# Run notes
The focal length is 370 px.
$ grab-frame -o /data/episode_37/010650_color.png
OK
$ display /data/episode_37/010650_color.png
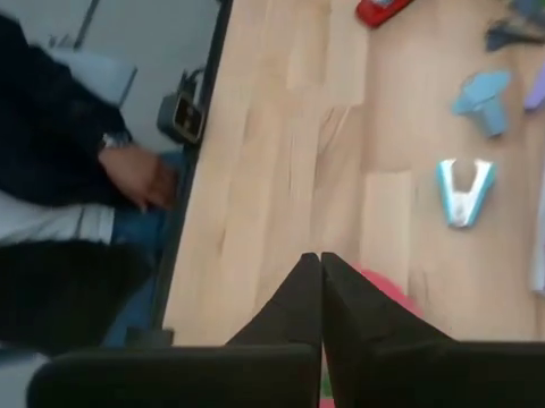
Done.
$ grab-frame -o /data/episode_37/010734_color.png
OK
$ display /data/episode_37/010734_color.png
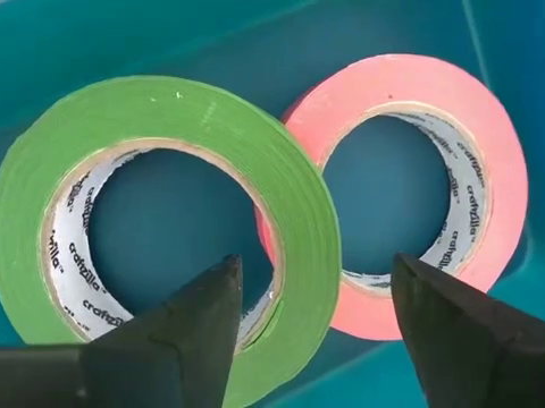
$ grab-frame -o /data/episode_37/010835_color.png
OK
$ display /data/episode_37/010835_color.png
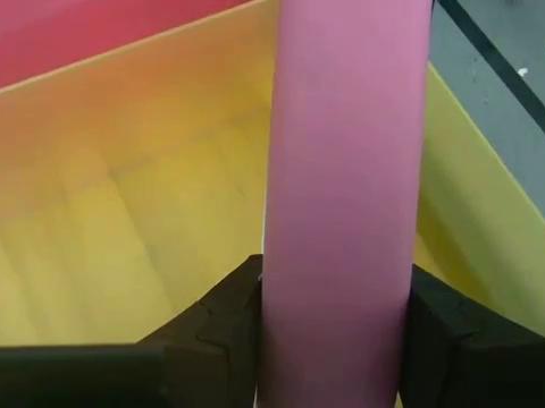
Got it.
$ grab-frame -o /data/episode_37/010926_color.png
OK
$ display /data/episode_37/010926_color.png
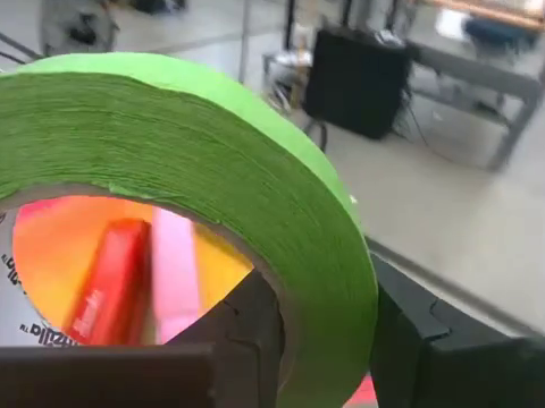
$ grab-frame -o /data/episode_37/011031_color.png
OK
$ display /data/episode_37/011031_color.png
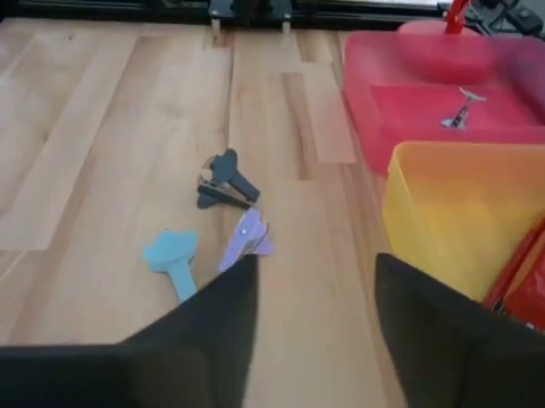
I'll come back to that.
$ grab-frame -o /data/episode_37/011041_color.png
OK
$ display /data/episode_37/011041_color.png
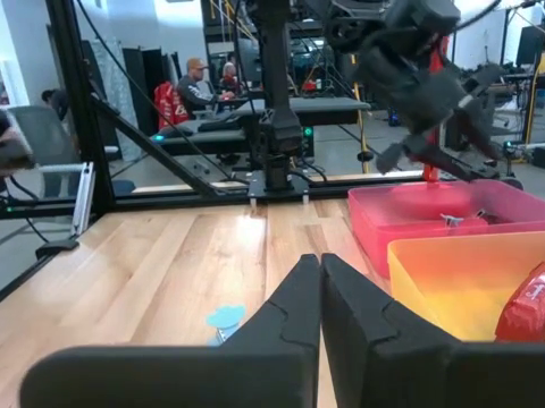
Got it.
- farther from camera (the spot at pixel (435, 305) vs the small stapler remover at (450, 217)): the small stapler remover at (450, 217)
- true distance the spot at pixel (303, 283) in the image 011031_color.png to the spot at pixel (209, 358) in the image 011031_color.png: 0.237 m
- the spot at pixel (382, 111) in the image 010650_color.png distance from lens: 0.364 m
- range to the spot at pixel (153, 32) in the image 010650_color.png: 1.876 m
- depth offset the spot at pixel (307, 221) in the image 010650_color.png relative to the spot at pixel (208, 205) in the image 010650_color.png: -0.055 m
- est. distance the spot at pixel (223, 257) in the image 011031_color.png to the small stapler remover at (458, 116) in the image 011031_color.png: 0.336 m
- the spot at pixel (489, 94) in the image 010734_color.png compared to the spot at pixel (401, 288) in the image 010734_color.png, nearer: the spot at pixel (401, 288) in the image 010734_color.png
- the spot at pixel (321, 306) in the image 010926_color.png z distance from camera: 0.080 m
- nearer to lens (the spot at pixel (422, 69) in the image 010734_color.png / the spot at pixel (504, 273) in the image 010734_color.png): the spot at pixel (422, 69) in the image 010734_color.png
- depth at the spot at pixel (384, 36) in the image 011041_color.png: 0.434 m
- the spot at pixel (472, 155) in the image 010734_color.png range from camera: 0.154 m
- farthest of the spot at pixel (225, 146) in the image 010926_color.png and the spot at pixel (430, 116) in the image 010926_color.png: the spot at pixel (430, 116) in the image 010926_color.png
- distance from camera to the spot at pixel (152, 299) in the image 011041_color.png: 0.450 m
